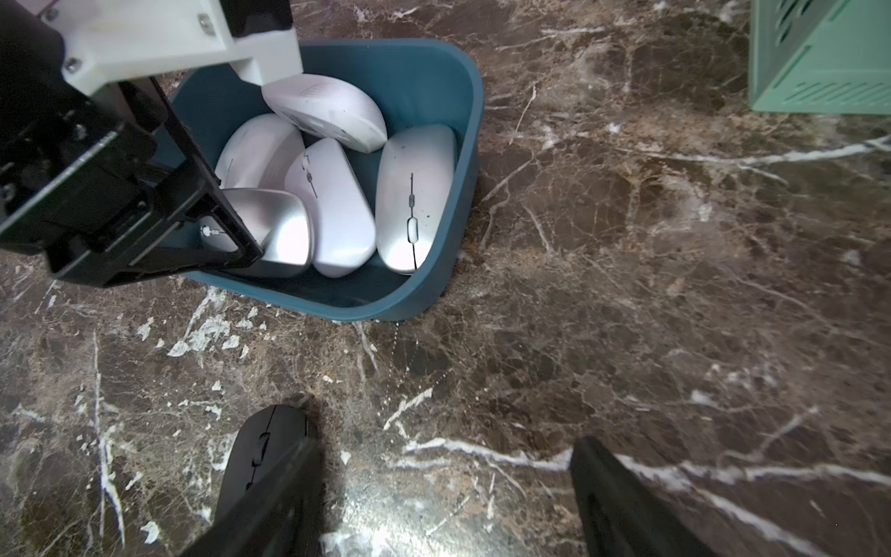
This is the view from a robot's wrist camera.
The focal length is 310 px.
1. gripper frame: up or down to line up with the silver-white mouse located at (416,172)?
up
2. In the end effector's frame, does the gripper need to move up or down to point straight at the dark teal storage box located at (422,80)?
up
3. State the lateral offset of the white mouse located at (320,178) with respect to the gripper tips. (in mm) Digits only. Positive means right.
-92
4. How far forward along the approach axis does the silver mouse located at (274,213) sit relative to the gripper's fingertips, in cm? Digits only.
14.2
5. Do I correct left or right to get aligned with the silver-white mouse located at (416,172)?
left
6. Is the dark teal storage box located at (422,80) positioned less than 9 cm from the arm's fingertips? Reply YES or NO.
NO.
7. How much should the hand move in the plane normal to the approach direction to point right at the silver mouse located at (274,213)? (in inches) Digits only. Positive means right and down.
(-4.5, -1.2)
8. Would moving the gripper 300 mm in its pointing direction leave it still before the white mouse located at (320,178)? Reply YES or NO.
NO.
